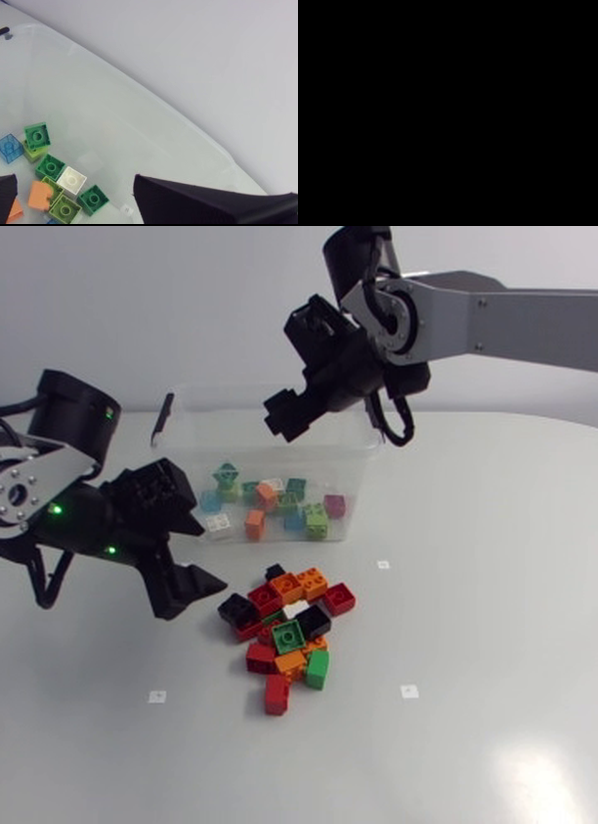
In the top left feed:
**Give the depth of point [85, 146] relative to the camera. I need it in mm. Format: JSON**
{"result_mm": 273}

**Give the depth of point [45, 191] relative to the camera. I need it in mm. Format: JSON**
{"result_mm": 246}

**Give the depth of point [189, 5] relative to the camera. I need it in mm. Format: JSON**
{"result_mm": 401}

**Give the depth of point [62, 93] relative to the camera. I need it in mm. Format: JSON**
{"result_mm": 249}

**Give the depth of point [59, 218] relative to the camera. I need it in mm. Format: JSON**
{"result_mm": 231}

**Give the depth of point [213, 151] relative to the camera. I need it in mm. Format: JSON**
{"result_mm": 205}

